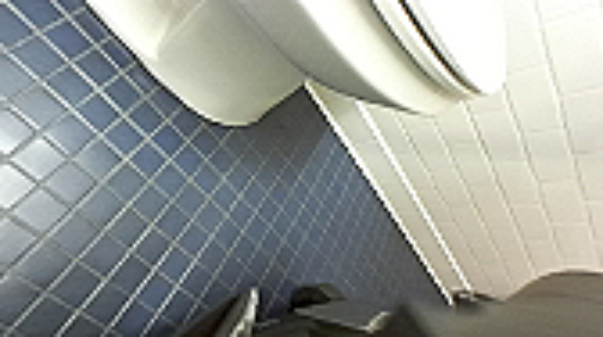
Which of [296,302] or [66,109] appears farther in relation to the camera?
[296,302]

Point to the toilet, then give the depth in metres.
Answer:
(296,51), 0.365 metres

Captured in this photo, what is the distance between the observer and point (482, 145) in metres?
0.819

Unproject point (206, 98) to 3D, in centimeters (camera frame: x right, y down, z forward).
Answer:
(-17.3, -15.1, 61.4)

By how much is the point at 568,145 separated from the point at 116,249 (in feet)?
3.113

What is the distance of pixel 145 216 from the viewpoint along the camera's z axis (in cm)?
56.1

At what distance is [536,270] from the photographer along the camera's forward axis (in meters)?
1.073

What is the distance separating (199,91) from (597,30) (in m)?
0.711

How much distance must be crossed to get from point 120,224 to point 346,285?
0.635m

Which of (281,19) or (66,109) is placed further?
(66,109)

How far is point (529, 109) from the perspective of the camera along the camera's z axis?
2.300ft

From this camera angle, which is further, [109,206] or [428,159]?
[428,159]

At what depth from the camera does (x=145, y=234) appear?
1.823 feet

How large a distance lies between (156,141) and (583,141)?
2.930 ft

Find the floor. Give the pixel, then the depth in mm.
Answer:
(116, 202), 531 mm

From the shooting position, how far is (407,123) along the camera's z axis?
0.873 meters

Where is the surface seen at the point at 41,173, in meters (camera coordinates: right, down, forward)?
(-0.373, -0.005, 0.466)

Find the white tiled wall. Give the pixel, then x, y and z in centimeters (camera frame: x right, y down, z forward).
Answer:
(547, 155), at (59.8, -5.2, 76.2)

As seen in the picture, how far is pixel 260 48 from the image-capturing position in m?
0.504

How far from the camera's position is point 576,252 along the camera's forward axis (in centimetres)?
94.0
